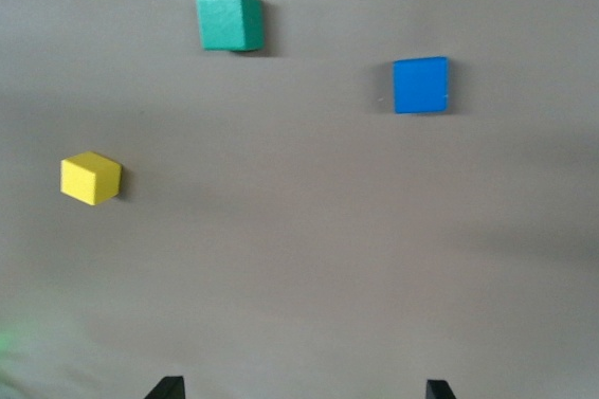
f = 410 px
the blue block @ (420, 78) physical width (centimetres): 5
